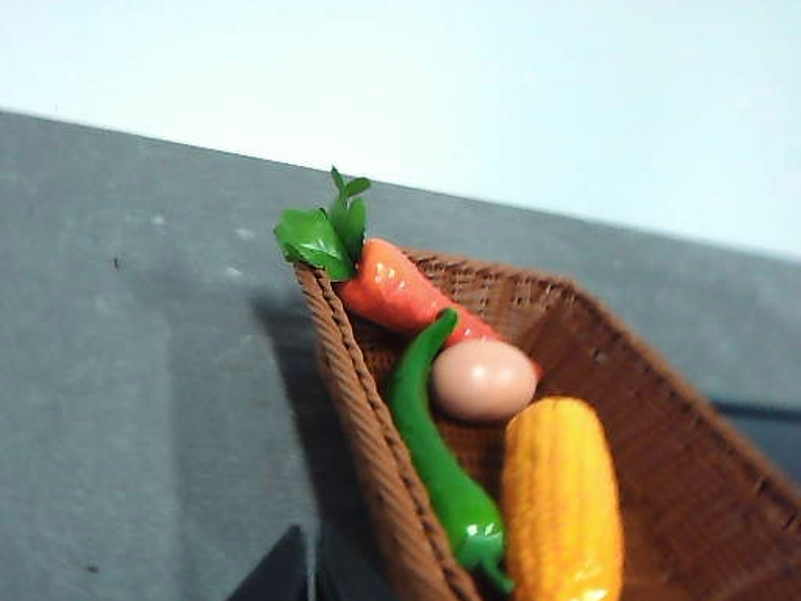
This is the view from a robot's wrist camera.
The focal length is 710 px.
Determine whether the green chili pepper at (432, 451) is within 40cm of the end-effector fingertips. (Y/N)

Y

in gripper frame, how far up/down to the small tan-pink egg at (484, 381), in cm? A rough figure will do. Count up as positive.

-6

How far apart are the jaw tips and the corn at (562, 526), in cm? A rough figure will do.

17

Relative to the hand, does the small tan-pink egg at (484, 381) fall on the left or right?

right

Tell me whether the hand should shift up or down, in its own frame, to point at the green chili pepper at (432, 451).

down

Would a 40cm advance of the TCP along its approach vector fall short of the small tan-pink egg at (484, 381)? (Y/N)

N

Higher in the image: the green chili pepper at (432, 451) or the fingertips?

the green chili pepper at (432, 451)

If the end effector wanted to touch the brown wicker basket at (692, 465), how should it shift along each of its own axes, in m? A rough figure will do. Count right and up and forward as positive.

(+0.18, -0.09, +0.20)

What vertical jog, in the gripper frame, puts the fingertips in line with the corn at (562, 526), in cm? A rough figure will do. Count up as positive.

-8

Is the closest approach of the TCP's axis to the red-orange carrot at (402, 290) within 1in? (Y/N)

N

